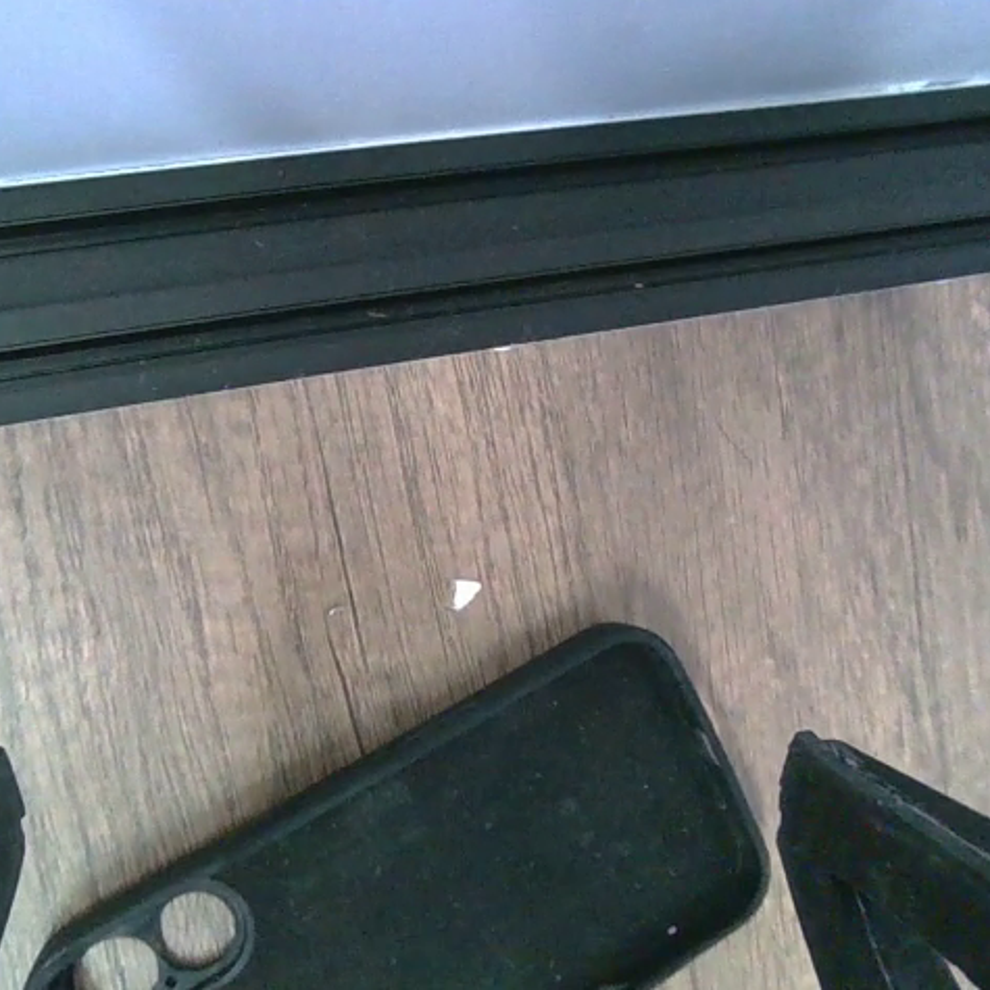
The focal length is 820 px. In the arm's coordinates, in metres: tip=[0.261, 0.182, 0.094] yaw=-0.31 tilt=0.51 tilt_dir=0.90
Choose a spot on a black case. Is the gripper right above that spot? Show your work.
Black case: pixel (555, 834)
Going straight down, the gripper lands at: (324, 675)
Gap right in the picture ≈ 0.052 m
Gap up in the picture ≈ -0.037 m
Picture right, in the arm's axes = (cos(yaw), sin(yaw)) = (cos(-0.31), sin(-0.31)) = (0.952, -0.305)
Picture up, in the arm's axes = (-sin(yaw), cos(yaw)) = (0.305, 0.952)
Move = gap right · picture right + gap up · picture up = 0.052 · (0.952, -0.305) + (-0.037) · (0.305, 0.952) = (0.038, -0.051) m
New position = tip + move = (0.261, 0.182) + (0.038, -0.051) = (0.299, 0.131) m
Length of the move = √(0.038² + (-0.051)²) = 0.064 m
Lined up (within 0.02 m)? 0.064 ≥ 0.02, so no
